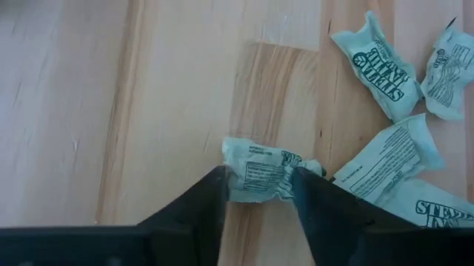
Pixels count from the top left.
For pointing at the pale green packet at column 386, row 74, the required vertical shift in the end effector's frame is up.
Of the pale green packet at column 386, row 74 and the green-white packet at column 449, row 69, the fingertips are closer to the pale green packet.
